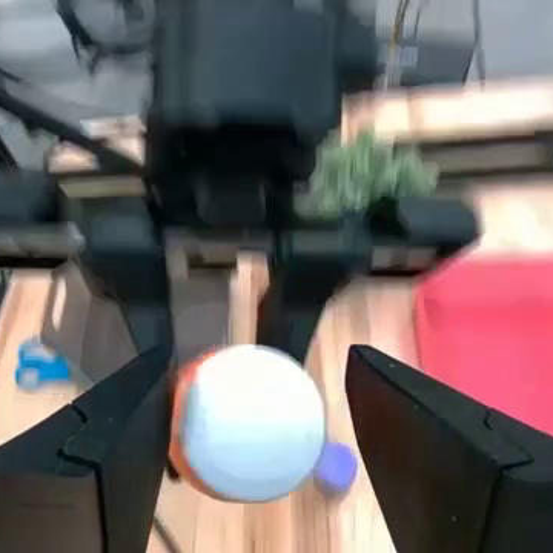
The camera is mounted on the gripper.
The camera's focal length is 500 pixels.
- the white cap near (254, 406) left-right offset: left by 4 mm
